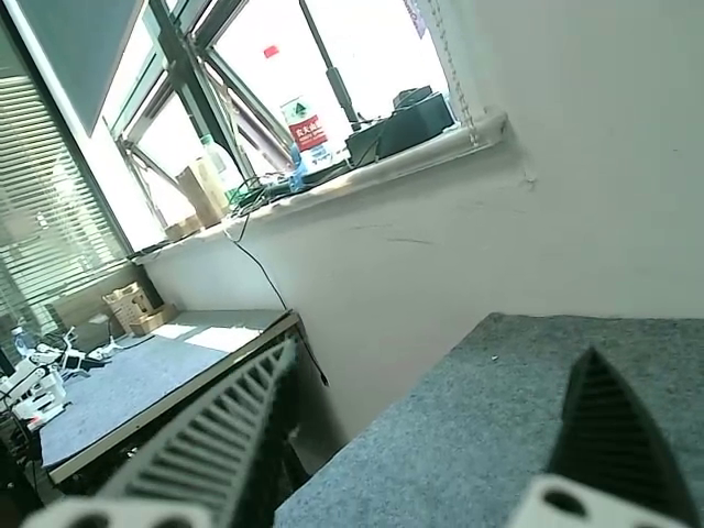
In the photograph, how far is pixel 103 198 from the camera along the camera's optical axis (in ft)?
6.833

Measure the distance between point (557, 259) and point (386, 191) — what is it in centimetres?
28.9

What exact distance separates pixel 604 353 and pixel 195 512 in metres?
0.549

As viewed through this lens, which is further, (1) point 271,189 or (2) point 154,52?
(2) point 154,52

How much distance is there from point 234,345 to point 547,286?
76.1 centimetres

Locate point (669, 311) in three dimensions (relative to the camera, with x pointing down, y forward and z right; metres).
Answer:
(0.051, 0.540, 0.346)

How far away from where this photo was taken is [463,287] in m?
0.760

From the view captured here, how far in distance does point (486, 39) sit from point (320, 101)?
0.397 meters

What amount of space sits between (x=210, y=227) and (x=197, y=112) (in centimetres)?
32.1

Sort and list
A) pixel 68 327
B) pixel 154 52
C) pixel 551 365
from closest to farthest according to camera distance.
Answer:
pixel 551 365 < pixel 154 52 < pixel 68 327

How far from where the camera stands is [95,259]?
6.820 ft

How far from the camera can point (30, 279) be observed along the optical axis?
1.994 meters

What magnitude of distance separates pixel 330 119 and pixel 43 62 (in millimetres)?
1514

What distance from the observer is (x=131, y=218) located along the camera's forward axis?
209.8 cm

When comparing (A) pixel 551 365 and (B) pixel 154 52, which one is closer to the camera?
(A) pixel 551 365

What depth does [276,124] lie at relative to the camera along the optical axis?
1305 mm

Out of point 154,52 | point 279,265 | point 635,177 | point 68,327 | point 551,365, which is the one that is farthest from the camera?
point 68,327

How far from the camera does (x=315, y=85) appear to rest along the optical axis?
915 mm

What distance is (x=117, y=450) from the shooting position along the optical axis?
1015mm

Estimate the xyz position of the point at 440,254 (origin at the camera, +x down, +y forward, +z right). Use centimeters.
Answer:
(-1.6, 76.5, 14.0)

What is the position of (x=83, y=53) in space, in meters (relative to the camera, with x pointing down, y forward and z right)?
(-0.632, 1.486, -0.797)

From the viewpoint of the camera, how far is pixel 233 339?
48.20 inches

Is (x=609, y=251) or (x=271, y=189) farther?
(x=271, y=189)
